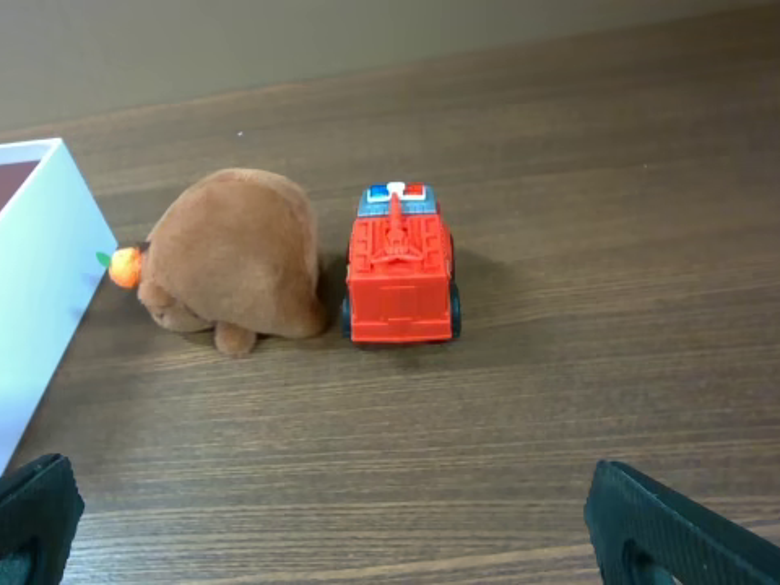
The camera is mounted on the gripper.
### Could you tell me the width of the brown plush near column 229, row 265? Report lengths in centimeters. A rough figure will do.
roughly 10 cm

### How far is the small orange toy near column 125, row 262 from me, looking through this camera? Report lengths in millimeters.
roughly 311 mm

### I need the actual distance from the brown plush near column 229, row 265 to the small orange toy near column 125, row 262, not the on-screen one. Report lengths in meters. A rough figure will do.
roughly 0.08 m

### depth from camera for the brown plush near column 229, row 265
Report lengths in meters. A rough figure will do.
roughly 0.27 m

